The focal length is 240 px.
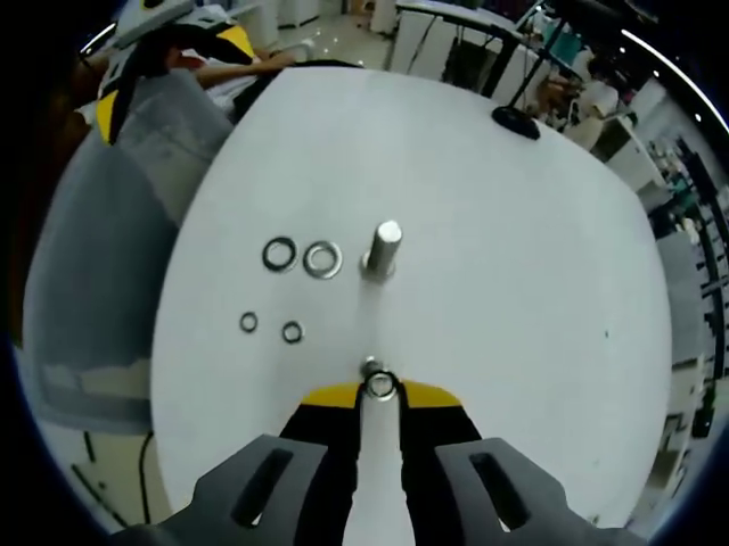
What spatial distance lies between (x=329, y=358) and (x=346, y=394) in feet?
0.334

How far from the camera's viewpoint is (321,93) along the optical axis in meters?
0.298

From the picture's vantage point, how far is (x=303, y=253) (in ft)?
0.698

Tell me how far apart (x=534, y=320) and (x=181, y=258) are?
15.10 inches

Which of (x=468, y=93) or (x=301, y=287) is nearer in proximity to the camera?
(x=301, y=287)

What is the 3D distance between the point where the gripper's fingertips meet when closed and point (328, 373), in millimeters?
72

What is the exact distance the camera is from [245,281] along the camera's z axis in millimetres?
198

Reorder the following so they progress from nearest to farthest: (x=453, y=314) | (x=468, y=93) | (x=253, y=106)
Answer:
1. (x=453, y=314)
2. (x=253, y=106)
3. (x=468, y=93)

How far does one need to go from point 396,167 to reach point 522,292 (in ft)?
0.650

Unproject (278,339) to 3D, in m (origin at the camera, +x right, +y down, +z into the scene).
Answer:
(-0.079, 0.051, 0.187)

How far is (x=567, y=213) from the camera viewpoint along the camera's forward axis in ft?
0.928

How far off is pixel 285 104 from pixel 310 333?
13.34 inches

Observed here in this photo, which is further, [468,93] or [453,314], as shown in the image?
[468,93]

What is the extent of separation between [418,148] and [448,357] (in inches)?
9.73

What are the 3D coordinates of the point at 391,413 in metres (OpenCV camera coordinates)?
(0.015, 0.112, 0.178)

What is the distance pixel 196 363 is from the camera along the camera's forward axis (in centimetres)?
16.8

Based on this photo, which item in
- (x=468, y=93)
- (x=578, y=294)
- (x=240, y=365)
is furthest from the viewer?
(x=468, y=93)

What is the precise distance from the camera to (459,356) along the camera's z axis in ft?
0.653

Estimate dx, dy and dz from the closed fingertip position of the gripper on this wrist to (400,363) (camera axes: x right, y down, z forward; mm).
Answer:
(18, 9, 67)

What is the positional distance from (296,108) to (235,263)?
251 millimetres

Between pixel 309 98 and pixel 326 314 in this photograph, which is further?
pixel 309 98

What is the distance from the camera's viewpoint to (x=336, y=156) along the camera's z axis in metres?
0.253

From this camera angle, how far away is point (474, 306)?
0.705 ft

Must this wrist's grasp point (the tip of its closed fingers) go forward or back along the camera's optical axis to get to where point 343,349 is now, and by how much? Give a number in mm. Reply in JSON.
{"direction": "forward", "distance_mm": 65}

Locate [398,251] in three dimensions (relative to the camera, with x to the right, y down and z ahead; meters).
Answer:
(0.023, -0.025, 0.224)

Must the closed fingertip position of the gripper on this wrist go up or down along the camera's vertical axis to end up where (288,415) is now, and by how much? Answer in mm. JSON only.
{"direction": "down", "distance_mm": 51}

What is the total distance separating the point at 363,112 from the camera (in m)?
0.288
